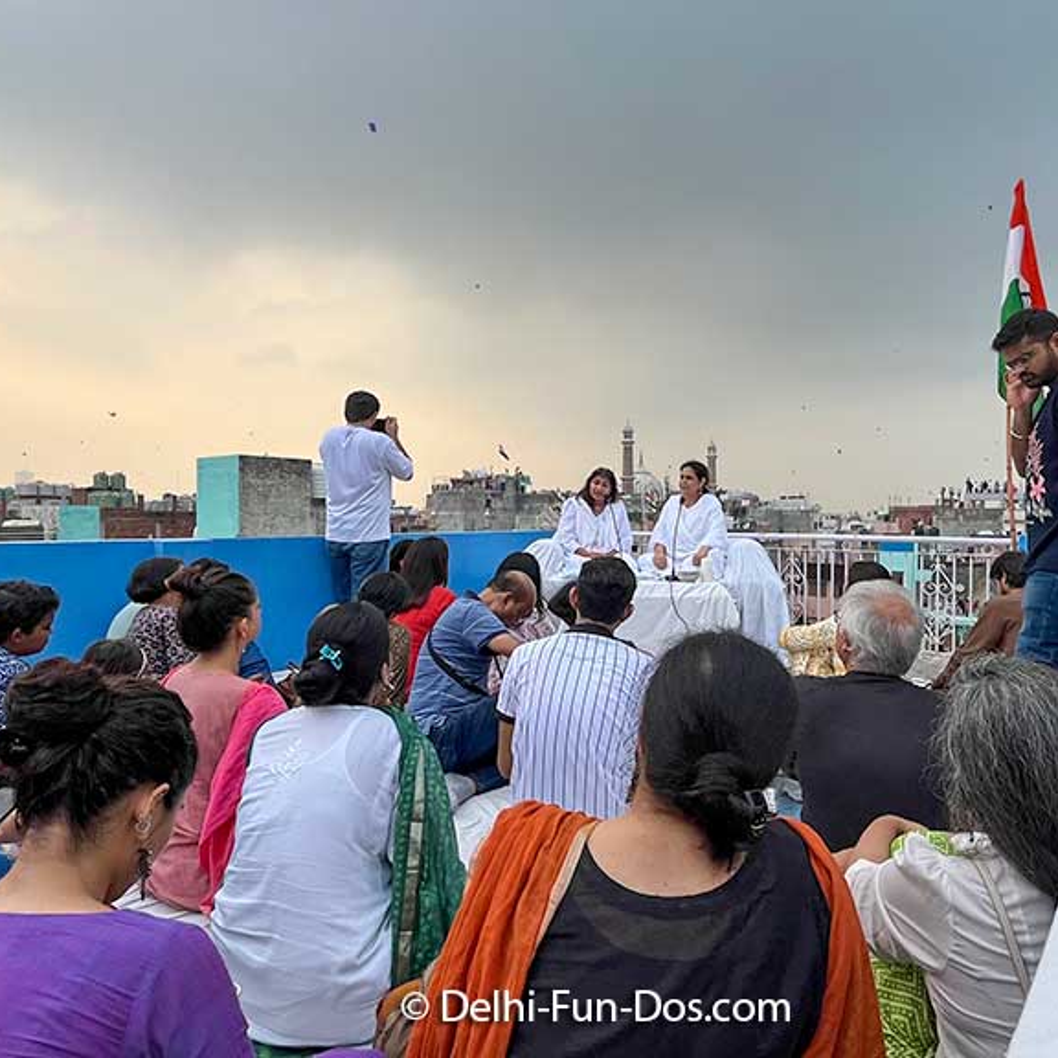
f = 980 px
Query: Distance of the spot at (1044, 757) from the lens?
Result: 5.1 feet.
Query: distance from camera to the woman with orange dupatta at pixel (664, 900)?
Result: 4.5 feet.
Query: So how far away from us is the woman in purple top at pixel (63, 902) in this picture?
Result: 4.4 feet.
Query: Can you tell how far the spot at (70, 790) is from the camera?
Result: 4.7 feet.
